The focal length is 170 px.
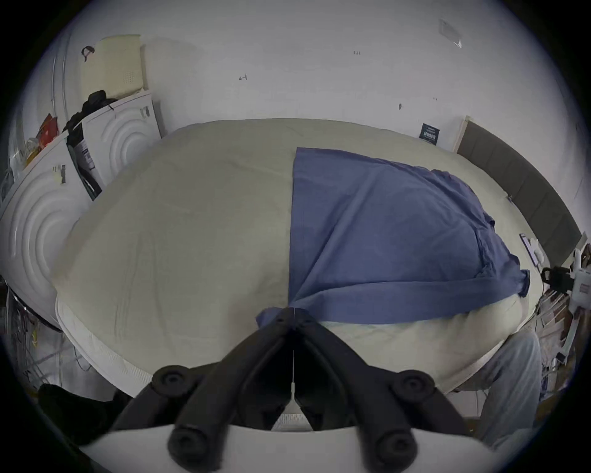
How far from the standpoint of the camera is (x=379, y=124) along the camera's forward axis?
897mm

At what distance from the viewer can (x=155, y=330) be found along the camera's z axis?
0.15m

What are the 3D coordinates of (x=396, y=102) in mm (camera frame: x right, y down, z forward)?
(632, -852, 763)

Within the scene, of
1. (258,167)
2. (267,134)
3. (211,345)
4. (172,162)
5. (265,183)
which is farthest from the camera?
(267,134)

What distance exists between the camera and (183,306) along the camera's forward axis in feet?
0.59

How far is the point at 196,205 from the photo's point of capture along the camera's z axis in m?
0.30

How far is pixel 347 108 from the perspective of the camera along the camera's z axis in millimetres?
843

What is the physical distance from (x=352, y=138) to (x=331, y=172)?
1.235ft

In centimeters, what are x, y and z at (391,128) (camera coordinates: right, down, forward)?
(63.8, -72.4, 90.3)

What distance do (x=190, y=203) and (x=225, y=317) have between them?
243mm

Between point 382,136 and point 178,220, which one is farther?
point 382,136

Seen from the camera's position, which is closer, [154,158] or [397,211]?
[397,211]

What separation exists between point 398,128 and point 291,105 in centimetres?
72.1

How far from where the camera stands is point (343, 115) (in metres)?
0.88

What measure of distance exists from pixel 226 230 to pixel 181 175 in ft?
0.93

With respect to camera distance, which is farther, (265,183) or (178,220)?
(265,183)

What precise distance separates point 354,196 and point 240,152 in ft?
1.15

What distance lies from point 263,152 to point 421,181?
44.1cm

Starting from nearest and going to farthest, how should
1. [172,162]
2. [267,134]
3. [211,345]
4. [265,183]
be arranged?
1. [211,345]
2. [265,183]
3. [172,162]
4. [267,134]

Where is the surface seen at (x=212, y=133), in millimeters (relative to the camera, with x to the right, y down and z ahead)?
(-381, -477, 650)

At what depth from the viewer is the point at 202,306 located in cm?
18.3

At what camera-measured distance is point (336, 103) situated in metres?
0.82

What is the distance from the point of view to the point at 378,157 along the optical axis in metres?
0.49
